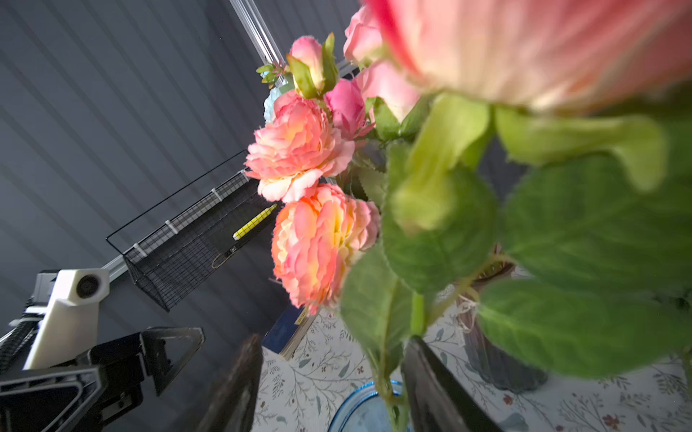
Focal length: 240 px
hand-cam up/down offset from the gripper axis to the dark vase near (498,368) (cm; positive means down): +22.7
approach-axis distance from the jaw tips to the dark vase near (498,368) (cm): 13.1
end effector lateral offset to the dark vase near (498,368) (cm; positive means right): +21.8
